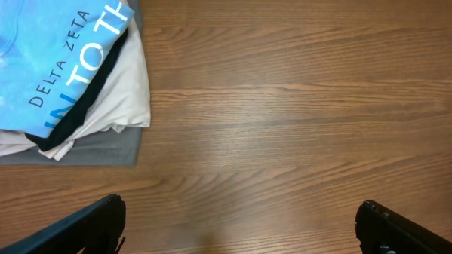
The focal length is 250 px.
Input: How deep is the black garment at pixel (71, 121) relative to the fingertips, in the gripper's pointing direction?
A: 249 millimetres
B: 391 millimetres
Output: A
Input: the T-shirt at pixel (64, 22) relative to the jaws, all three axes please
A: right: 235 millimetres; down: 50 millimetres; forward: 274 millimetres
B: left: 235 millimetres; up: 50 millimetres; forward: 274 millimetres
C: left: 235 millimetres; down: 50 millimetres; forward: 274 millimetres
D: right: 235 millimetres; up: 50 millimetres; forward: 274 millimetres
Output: B
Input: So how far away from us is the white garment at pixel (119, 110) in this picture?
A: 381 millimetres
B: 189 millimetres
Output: A
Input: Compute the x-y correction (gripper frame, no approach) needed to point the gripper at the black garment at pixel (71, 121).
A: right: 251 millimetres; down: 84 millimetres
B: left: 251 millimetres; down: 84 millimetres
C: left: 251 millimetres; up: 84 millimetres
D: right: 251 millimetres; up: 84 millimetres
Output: B
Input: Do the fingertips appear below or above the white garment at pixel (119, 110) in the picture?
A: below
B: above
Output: A
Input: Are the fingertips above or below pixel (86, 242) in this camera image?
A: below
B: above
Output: B
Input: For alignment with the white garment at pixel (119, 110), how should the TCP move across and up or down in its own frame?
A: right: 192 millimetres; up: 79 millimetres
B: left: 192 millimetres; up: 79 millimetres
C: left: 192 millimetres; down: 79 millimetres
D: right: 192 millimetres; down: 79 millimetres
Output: C
